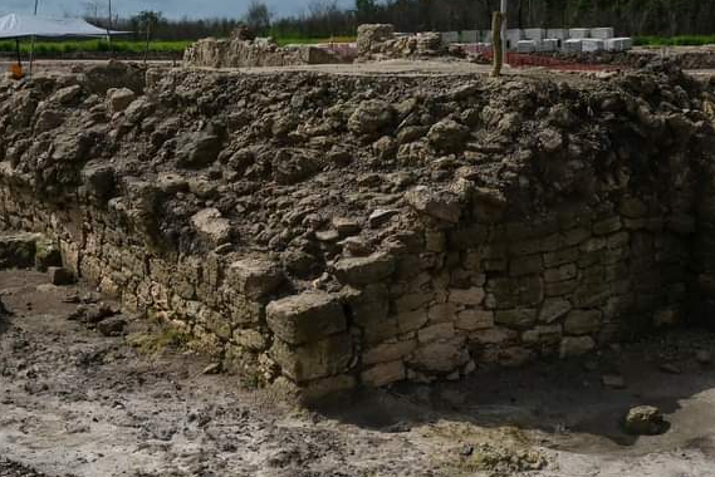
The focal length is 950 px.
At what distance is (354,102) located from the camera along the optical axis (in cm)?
928

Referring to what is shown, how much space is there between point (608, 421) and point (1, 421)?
482 cm

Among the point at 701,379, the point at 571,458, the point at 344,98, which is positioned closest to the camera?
the point at 571,458

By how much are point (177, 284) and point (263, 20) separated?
36710 mm

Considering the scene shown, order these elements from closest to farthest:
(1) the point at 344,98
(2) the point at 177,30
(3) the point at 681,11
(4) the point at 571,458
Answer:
(4) the point at 571,458 < (1) the point at 344,98 < (3) the point at 681,11 < (2) the point at 177,30

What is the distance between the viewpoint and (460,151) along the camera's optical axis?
8.33m

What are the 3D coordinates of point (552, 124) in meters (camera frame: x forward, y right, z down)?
(8.41, 1.71, -0.99)

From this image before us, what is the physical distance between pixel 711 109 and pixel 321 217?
4.50 meters

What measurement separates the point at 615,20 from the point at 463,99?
3333 cm

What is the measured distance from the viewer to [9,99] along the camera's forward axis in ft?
45.9

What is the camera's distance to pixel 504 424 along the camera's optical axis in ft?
24.0

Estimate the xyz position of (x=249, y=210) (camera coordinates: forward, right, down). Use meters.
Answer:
(8.75, -0.99, -0.25)

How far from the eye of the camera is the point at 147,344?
29.4ft

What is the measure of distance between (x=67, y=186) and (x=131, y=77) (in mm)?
3294

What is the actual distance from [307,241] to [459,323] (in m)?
1.44

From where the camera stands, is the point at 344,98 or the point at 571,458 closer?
the point at 571,458

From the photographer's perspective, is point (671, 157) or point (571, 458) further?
point (671, 157)

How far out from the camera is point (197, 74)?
36.3 feet

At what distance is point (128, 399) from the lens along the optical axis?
789 centimetres

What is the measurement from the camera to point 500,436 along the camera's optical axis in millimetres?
7039

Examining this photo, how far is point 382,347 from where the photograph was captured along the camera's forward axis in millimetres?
7602

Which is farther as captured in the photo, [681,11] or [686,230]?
[681,11]

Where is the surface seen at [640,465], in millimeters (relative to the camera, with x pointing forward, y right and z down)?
(6617, 2014, 1612)
